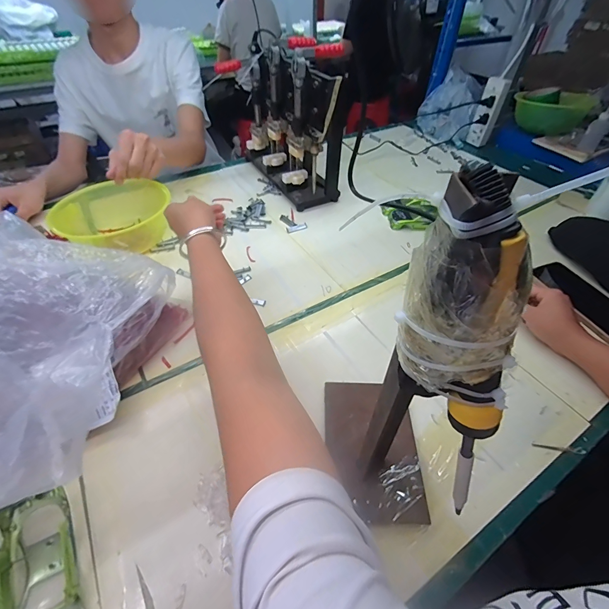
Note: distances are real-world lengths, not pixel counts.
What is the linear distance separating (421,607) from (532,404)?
0.261m

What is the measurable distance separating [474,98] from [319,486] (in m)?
1.025

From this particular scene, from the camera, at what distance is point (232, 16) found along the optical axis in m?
1.621

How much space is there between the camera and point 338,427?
382mm

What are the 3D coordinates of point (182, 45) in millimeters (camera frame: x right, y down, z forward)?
(-300, -635, 800)

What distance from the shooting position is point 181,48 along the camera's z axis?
2.621 ft

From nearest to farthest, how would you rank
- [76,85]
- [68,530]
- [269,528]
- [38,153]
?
[269,528]
[68,530]
[76,85]
[38,153]

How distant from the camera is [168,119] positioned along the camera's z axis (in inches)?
34.73

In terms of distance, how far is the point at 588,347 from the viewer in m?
0.417

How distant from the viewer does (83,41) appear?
2.619 ft

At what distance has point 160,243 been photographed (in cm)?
60.1

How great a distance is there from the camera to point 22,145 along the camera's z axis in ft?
5.416

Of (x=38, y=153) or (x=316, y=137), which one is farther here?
(x=38, y=153)

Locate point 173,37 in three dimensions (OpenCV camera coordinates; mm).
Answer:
(-319, -650, 793)

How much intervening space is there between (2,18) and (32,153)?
670 millimetres

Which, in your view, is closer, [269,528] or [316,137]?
[269,528]

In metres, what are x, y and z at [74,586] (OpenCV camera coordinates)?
(-0.192, 0.235, 0.272)

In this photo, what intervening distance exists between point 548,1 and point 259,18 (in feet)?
4.659

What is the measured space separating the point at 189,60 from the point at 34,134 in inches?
57.78

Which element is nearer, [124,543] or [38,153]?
[124,543]

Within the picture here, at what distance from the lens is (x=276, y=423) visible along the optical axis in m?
0.244

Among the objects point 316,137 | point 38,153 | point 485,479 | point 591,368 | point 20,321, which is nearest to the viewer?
point 20,321

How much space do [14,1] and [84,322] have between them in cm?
251.0
